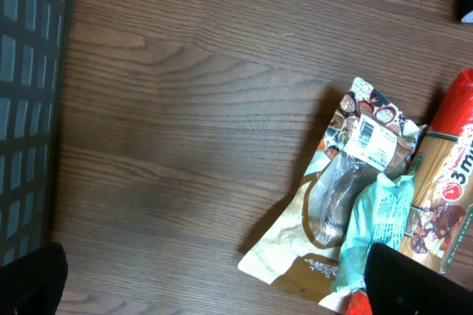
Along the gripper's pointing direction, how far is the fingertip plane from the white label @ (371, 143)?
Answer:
17.7 centimeters.
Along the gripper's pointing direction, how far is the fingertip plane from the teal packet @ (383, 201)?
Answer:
14.8 centimeters.
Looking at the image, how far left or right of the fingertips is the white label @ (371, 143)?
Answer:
15.1 centimeters right.
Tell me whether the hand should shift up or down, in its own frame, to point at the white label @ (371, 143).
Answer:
Down.
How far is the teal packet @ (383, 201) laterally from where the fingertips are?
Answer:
15.9 centimeters right.
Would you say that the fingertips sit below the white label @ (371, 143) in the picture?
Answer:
Yes.
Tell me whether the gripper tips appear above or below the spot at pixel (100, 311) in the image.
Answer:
Above.
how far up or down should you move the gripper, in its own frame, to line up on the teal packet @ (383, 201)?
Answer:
7.9 centimeters down.
